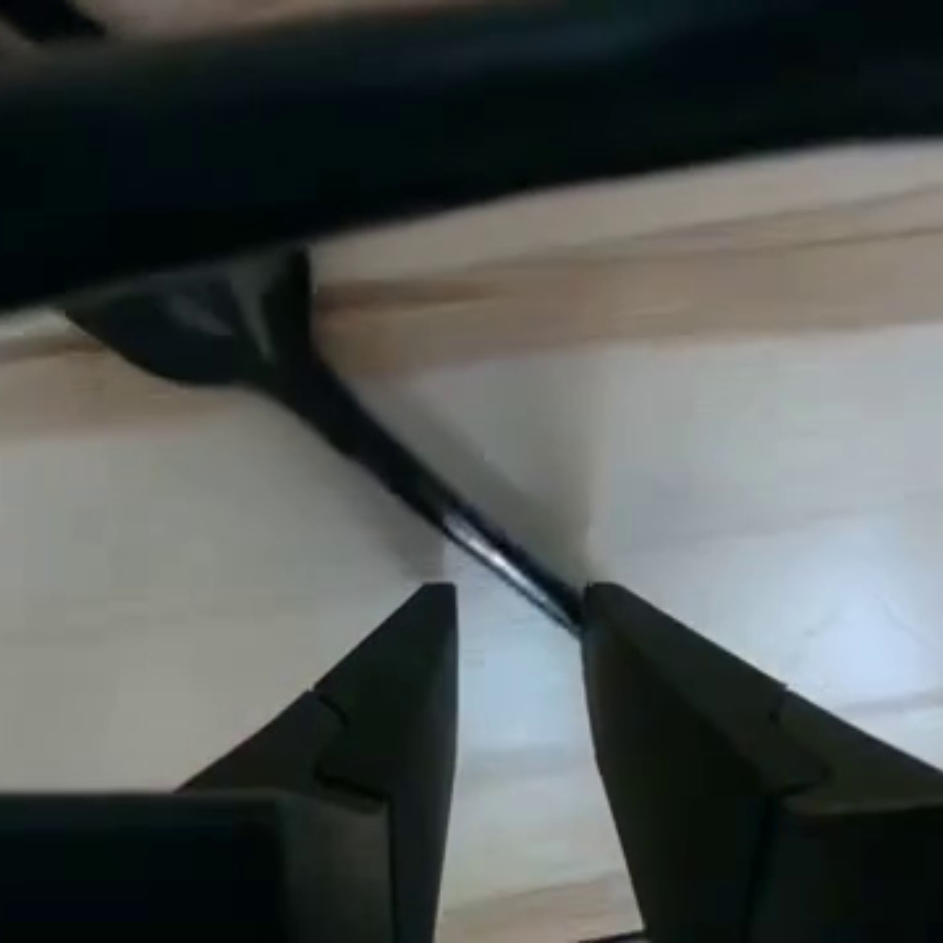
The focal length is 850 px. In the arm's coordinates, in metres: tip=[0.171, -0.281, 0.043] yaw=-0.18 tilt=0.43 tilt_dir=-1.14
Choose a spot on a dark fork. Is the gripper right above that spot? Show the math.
Dark fork: at (292, 383)
Spot straight below the gripper: (498, 559)
Offset right in the image ≈ -0.024 m
Offset up in the image ≈ 0.026 m
Image right, in the arm's axes = (cos(yaw), sin(yaw)) = (cos(-0.18), sin(-0.18)) = (0.984, -0.179)
Image up, in the arm's axes = (-sin(yaw), cos(yaw)) = (0.179, 0.984)
Move = offset right × image right + offset up × image up = -0.024 × (0.984, -0.179) + 0.026 × (0.179, 0.984) = (-0.019, 0.030) m
New position = tip + move = (0.171, -0.281) + (-0.019, 0.030) = (0.152, -0.251) m
Distance to move = √((-0.019)² + 0.030²) = 0.036 m
Lined up (within 0.02 m)? 0.036 ≥ 0.02, so no
